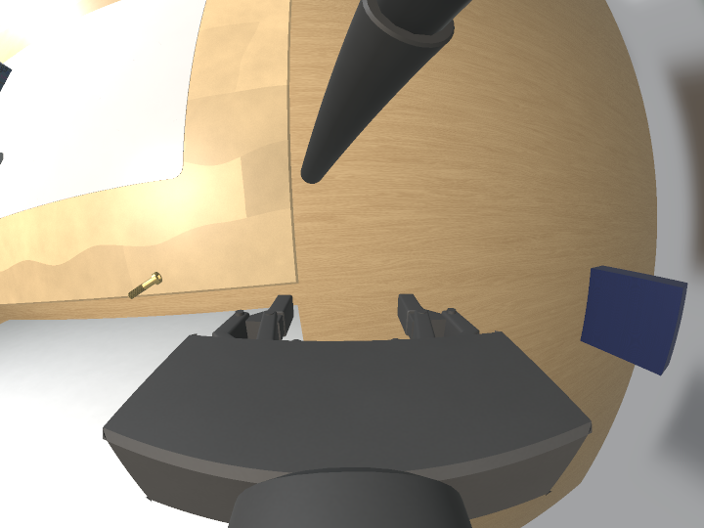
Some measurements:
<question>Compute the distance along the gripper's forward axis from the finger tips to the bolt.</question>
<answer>approximately 2.0 cm</answer>
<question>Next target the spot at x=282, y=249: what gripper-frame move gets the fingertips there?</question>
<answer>4.6 cm left; 2.3 cm up; 5.1 cm forward</answer>
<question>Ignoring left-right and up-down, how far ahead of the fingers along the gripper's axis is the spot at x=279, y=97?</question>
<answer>approximately 6.1 cm</answer>
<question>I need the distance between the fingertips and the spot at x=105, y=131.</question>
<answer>approximately 23.9 cm</answer>
